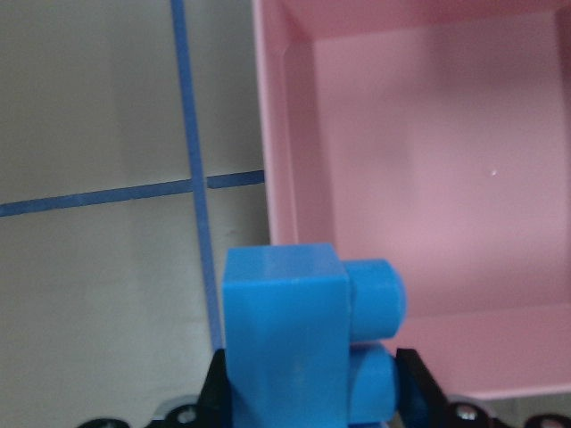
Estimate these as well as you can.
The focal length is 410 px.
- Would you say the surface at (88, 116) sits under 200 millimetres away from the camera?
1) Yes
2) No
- 2)
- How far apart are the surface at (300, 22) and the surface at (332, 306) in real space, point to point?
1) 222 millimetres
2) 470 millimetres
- 1)
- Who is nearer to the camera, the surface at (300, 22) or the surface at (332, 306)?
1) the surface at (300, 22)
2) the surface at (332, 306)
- 2)
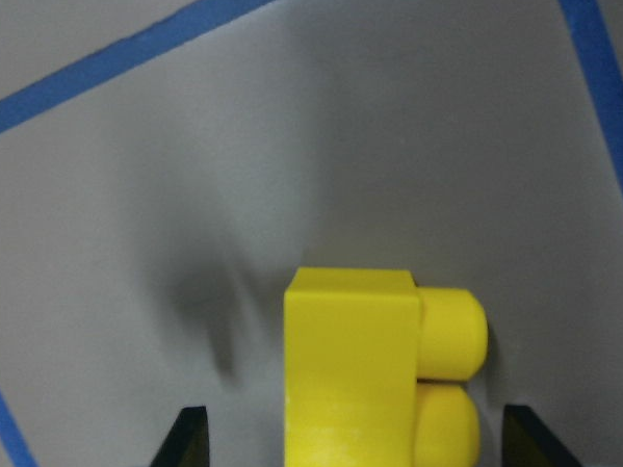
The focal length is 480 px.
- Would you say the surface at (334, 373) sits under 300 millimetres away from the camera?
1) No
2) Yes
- 2)
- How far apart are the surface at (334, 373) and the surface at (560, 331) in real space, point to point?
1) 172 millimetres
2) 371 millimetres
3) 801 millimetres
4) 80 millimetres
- 4)
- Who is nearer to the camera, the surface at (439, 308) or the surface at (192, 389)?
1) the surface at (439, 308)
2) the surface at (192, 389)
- 1)
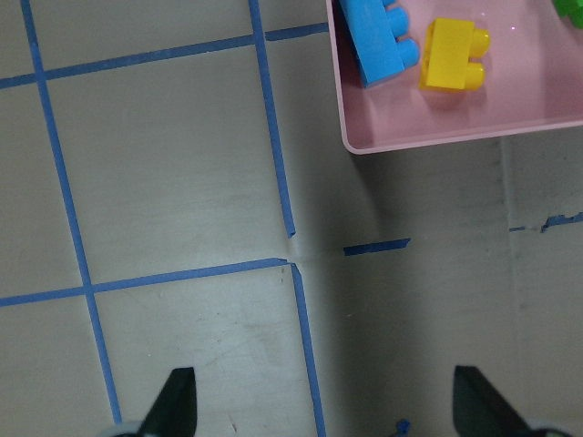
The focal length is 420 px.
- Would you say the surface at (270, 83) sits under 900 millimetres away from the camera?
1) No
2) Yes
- 2)
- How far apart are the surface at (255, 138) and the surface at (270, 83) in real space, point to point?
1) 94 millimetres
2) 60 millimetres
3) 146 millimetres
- 2)
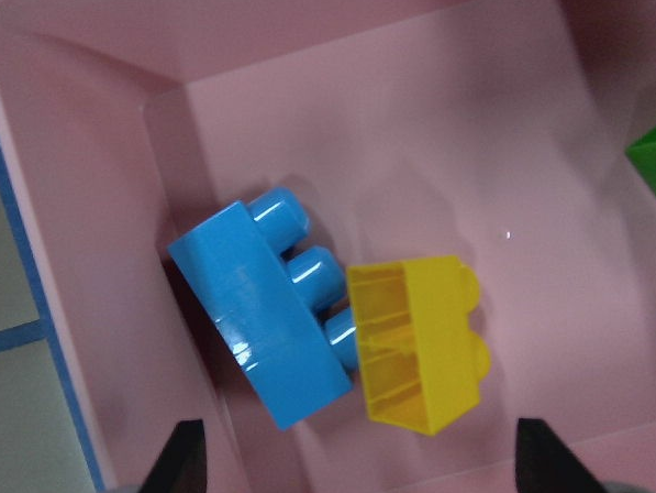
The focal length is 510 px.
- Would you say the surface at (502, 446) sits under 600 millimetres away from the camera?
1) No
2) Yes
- 2)
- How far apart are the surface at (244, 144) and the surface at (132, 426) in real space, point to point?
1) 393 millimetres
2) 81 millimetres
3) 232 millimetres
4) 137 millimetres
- 4)
